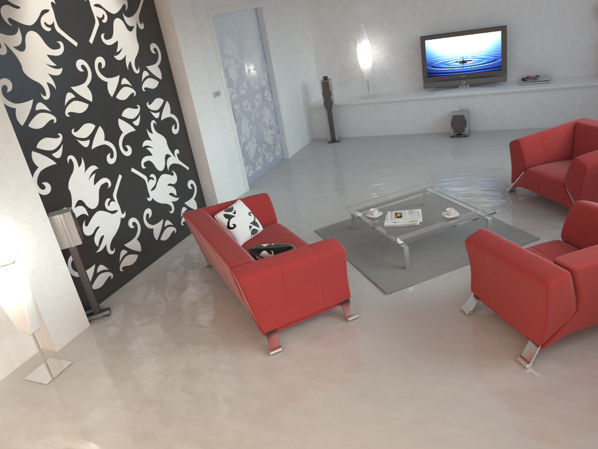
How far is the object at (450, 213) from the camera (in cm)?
514.5
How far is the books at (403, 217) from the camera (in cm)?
526.0
